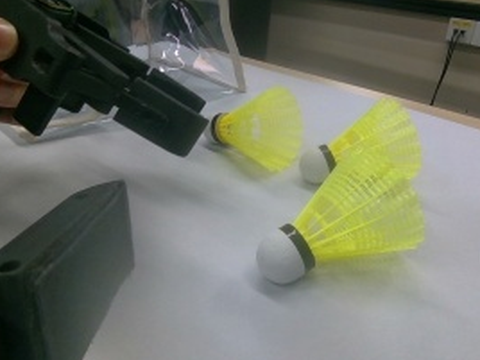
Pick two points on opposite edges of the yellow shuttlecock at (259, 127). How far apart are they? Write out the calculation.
Actual size ≈ 5.8 cm
Edge pixels: (245, 155), (280, 88)
Size in pixels = √((280 - 245)² + (155 - 88)²) = 76 px
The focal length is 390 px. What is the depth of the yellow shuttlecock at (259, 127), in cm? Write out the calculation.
Distance from the camera = focal length · actual size / size in pixels = 390 · 5.8 / 76 = 29.8 cm
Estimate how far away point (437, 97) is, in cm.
146.9
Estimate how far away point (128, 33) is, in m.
0.356
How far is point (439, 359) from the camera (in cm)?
16.7
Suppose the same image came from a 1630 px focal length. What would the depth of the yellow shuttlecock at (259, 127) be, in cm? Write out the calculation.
Distance from the camera = focal length · actual size / size in pixels = 1630 · 5.8 / 76 = 124.4 cm
